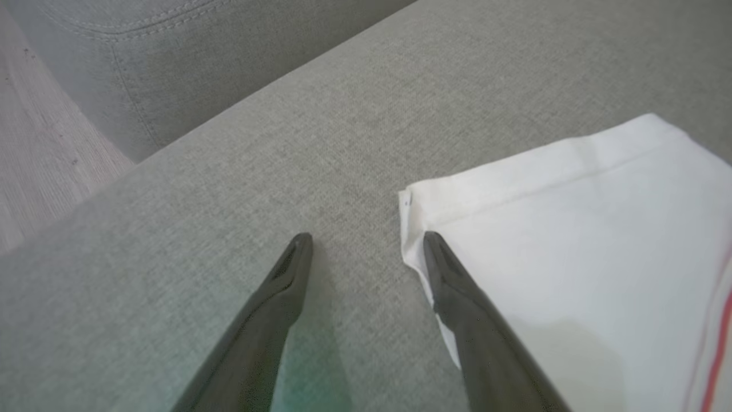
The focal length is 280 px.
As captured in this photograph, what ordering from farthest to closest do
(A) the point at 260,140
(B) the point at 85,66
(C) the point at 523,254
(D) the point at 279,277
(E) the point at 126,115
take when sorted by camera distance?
(E) the point at 126,115
(B) the point at 85,66
(A) the point at 260,140
(C) the point at 523,254
(D) the point at 279,277

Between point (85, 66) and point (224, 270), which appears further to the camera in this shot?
point (85, 66)

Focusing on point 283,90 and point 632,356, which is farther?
point 283,90

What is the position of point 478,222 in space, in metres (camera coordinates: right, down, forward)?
(0.045, 0.001, 0.112)

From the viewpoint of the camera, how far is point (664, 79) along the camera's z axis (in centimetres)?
14.7

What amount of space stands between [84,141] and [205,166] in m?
0.611

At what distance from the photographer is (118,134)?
9.85 inches

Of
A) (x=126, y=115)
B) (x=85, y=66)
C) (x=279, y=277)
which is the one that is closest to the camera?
(x=279, y=277)

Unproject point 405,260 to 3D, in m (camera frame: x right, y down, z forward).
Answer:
(0.015, 0.015, 0.104)

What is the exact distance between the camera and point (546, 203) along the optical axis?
0.375 feet

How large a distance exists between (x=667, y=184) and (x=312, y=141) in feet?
0.520

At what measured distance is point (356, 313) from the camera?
0.097m

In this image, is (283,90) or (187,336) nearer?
(187,336)

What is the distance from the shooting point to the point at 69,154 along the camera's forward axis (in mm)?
493

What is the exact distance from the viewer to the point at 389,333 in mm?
95

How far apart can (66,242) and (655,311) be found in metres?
0.231

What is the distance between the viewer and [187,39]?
0.204 m

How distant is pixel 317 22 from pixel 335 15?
23mm

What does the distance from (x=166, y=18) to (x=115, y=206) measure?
0.165 metres

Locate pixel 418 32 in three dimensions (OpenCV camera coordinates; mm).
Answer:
(30, -108, 159)

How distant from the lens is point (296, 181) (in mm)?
117

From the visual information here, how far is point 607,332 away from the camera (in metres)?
0.093

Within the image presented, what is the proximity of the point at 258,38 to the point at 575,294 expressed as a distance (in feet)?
0.927
